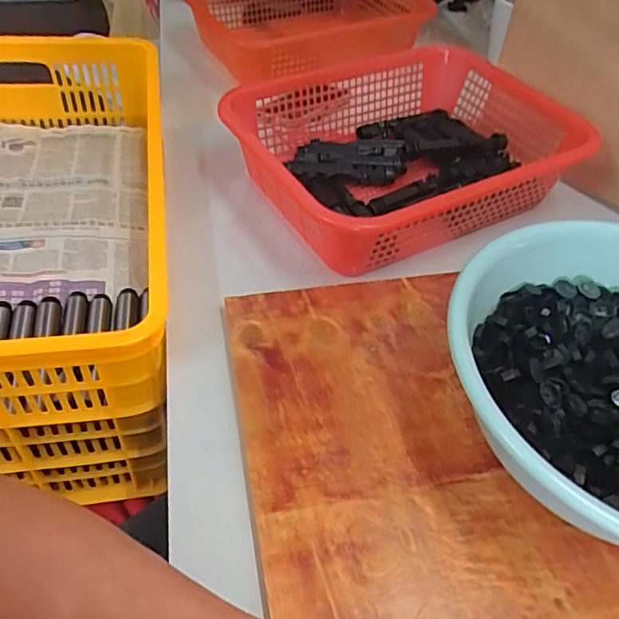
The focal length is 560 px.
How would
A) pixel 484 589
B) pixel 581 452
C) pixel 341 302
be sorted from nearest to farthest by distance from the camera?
pixel 484 589 → pixel 581 452 → pixel 341 302

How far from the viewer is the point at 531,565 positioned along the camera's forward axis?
39.8 centimetres

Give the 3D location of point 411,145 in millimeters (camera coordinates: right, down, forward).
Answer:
(128, -206, 698)

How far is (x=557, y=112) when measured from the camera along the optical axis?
0.669 metres

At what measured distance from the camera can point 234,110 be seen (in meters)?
0.666

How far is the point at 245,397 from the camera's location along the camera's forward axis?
0.478 meters

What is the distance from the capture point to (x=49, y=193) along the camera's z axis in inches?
30.48

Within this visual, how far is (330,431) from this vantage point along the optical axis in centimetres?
46.1

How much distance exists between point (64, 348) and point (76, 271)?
10.24 inches

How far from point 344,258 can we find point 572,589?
0.342 m

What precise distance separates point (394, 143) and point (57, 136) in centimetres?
53.2

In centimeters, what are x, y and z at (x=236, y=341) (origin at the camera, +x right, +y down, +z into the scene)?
(-6.8, 3.0, 52.0)

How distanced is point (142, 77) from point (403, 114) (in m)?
0.404

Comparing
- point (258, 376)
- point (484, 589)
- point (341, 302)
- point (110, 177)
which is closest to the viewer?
point (484, 589)

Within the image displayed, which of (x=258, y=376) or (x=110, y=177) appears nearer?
(x=258, y=376)

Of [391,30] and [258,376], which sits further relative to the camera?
[391,30]

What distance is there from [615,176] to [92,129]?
0.775 m

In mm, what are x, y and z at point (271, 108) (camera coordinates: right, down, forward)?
(-48, -255, 703)

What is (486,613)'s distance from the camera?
1.231ft

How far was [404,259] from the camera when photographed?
62.2cm

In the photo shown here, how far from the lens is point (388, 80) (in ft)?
2.508

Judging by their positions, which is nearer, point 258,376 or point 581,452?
point 581,452

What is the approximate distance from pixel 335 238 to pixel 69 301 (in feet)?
1.066
